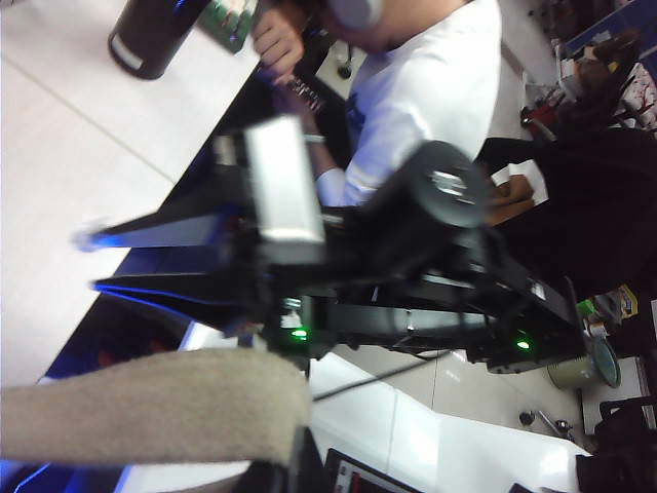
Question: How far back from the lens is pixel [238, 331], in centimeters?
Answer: Around 29.5 centimeters

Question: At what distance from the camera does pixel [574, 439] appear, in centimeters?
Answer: Around 261.3 centimeters

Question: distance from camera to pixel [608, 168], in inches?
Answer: Around 41.0 inches

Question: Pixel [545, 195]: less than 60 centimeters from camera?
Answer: No

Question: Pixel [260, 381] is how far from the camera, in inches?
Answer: Around 4.3 inches

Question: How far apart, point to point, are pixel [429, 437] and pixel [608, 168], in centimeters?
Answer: Around 73.5 centimeters

